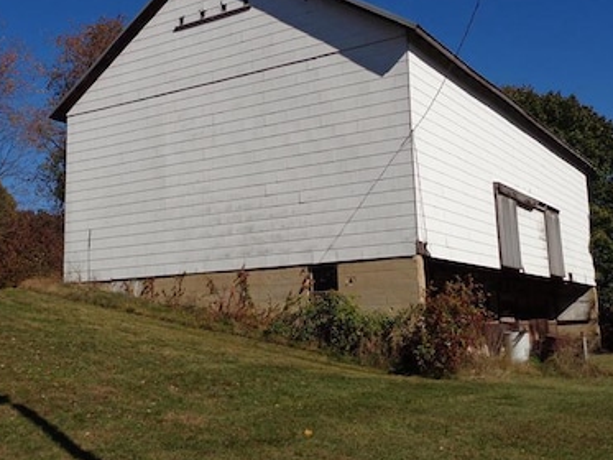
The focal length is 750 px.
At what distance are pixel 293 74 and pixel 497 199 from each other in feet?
23.0

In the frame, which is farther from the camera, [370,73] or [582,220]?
[582,220]

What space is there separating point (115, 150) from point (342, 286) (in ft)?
27.3

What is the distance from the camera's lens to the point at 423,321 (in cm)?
1520

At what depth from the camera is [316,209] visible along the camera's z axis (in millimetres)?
17660

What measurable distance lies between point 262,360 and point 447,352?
356 centimetres

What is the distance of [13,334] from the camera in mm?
11921

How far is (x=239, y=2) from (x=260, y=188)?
514 cm

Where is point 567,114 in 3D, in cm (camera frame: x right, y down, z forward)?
(1448, -647, 4230)

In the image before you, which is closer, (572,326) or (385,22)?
(385,22)

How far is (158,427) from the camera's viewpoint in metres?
8.20

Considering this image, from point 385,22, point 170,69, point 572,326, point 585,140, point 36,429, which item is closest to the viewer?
point 36,429

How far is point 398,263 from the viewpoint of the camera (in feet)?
54.0

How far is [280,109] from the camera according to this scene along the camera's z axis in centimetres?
1841

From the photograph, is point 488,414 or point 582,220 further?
point 582,220

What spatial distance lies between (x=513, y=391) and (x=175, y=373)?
5576mm

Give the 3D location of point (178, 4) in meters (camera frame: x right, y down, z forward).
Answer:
(-3.58, -6.32, 20.55)

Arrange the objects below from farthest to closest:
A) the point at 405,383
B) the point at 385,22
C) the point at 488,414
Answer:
the point at 385,22
the point at 405,383
the point at 488,414

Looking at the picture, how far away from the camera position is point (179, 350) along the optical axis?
13.0 m

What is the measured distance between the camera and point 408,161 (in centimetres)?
1660

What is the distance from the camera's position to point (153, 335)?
46.9 feet

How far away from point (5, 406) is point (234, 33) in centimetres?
1339

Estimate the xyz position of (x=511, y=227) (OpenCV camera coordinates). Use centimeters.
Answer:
(593, -9, 2212)
